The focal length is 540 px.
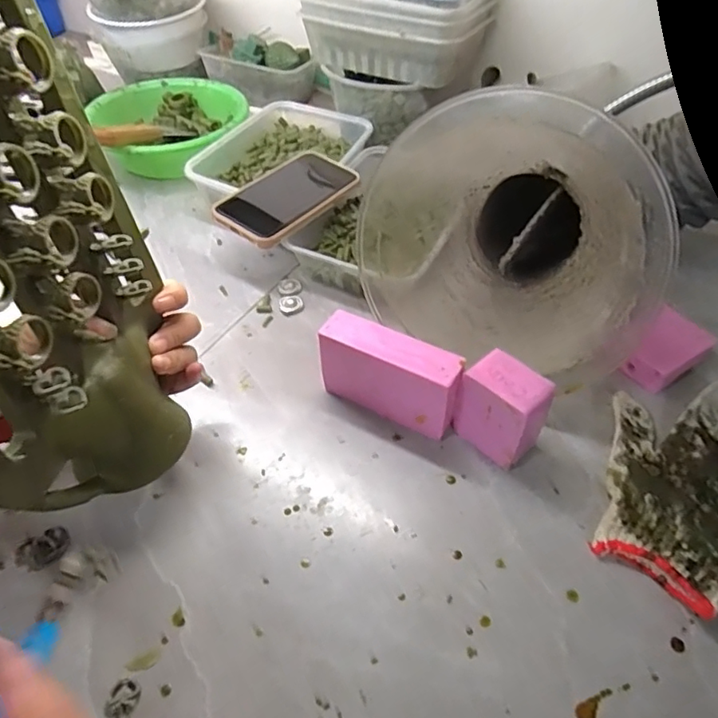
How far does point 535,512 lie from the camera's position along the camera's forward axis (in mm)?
377

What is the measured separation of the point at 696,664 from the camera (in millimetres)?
314

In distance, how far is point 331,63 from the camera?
2.208 ft

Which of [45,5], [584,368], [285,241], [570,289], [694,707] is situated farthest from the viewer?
[45,5]

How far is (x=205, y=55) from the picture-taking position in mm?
793

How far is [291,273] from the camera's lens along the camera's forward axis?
1.840ft

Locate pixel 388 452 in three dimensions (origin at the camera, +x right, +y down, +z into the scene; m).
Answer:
(0.022, 0.072, 0.416)

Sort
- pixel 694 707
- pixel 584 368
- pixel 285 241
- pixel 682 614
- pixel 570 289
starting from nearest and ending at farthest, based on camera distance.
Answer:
pixel 694 707, pixel 682 614, pixel 584 368, pixel 570 289, pixel 285 241

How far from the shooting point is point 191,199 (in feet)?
2.169

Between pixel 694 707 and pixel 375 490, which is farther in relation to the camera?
pixel 375 490

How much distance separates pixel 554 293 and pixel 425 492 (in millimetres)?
202

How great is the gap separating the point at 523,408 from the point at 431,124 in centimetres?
20.4

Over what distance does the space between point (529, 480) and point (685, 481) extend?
0.109m

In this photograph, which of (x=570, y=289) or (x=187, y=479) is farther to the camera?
(x=570, y=289)

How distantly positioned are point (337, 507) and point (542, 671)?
0.160m

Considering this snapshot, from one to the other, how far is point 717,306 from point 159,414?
518 millimetres

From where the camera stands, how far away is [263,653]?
31.9 centimetres

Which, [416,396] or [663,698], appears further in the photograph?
[416,396]

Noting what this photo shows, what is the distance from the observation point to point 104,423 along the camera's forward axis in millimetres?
313

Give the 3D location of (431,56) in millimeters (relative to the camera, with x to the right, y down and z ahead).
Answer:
(81, -341, 611)

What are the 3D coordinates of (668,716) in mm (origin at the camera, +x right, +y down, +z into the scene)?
(169, 196, 297)

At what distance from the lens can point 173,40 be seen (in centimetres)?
77.5

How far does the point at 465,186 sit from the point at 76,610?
41.4 centimetres
